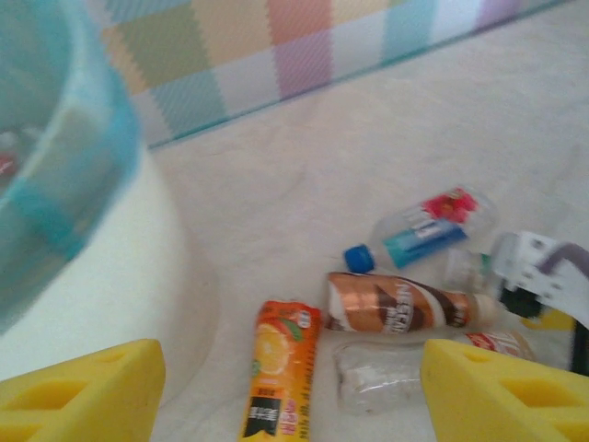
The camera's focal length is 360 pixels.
From the camera's view, which side of the orange-labelled bottle located at 276,368 faces away from the brown-labelled bottle located at 400,304, left or right, so a sideways reach there won't hit the brown-labelled bottle located at 400,304?
left
Turning the photo 90 degrees so its right edge becomes the bottom, would the brown-labelled bottle located at 400,304 be below or above the gripper?
below
If you were aiming the camera, would you swing it left or right to put the blue-capped bottle located at 419,230 dead centre?
right
Turn the image a quarter turn counterclockwise. Which of the blue-capped bottle located at 419,230 or the brown-labelled bottle located at 400,304 would then be further left?
the blue-capped bottle
If you convert top-origin pixel y to y-up coordinates using y' = height - y, which has the larger y', the blue-capped bottle located at 419,230 or the orange-labelled bottle located at 276,368?
the blue-capped bottle
Wedging a spacer between the blue-capped bottle located at 419,230 and the orange-labelled bottle located at 276,368, should it be placed just left or right of the blue-capped bottle located at 419,230 in the image?
left
